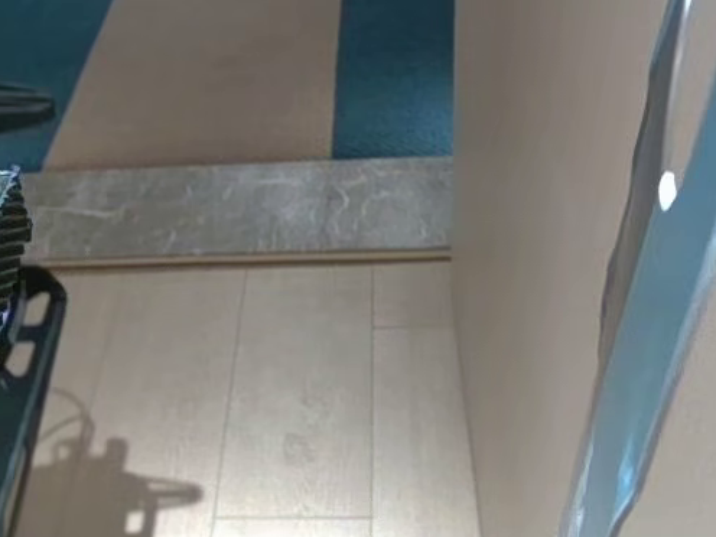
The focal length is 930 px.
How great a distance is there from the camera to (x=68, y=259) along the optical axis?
1.50 metres

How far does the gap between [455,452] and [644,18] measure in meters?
0.93

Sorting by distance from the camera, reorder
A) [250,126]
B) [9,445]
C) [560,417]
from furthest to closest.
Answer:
[250,126] → [9,445] → [560,417]

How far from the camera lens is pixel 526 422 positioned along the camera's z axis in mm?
675

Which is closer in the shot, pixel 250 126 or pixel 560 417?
pixel 560 417

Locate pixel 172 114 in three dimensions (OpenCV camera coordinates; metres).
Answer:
(-0.361, -0.297, 1.775)

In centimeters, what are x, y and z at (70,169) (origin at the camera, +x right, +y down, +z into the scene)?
(-53.0, -18.2, 167.3)

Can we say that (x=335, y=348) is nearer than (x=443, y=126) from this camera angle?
Yes

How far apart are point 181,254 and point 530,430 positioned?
94.8cm

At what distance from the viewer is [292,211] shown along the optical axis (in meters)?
1.54

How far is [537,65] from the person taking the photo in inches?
21.61

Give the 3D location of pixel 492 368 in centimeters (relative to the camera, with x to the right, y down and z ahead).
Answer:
(12.4, 9.4, 88.5)

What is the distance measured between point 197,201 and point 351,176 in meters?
0.27

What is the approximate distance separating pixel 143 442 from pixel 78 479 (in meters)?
0.10

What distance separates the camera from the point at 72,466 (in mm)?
1241

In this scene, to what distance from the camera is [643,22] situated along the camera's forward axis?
0.33 m

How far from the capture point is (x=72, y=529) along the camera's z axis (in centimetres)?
117.6

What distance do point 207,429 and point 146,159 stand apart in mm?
618

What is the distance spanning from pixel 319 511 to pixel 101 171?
80.4cm

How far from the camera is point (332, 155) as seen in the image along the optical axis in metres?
1.64

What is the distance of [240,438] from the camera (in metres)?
1.25

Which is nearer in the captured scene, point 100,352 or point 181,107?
point 100,352

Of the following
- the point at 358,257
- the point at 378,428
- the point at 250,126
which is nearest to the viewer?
the point at 378,428
